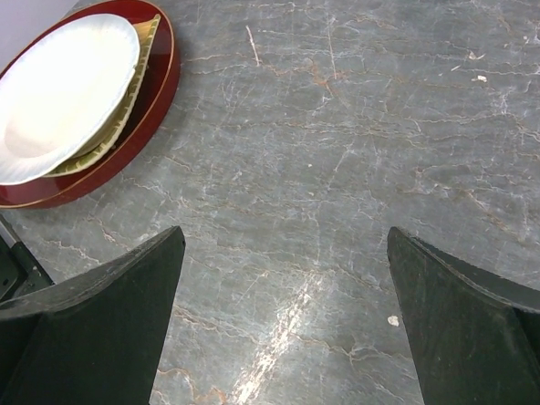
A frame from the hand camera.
The white paper plate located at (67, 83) is located 14.9 inches from the end effector's fingertips.
